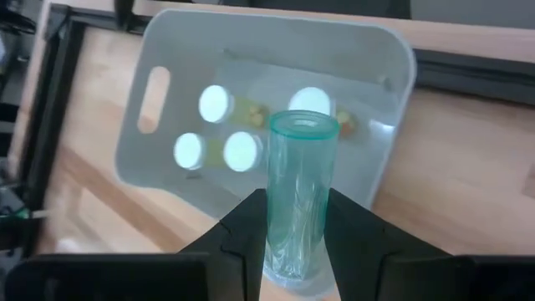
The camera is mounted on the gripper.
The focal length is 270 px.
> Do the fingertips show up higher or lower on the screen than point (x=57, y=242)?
higher
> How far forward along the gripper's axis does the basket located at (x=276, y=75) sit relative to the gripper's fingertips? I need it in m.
0.158 m
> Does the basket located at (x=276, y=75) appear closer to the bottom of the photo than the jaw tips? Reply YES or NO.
NO
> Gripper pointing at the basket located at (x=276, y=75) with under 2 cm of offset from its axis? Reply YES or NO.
NO
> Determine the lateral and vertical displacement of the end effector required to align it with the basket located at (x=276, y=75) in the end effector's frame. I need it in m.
left by 0.004 m; up by 0.034 m
